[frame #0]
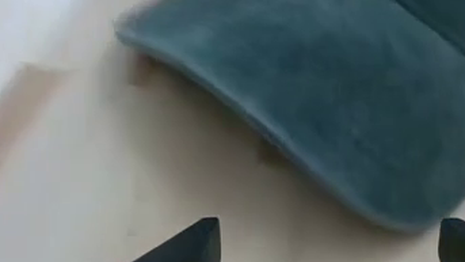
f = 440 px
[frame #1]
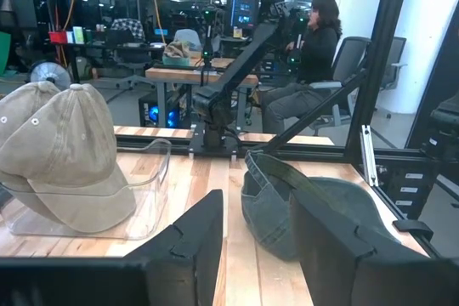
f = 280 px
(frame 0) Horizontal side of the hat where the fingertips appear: left
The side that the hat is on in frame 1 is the left.
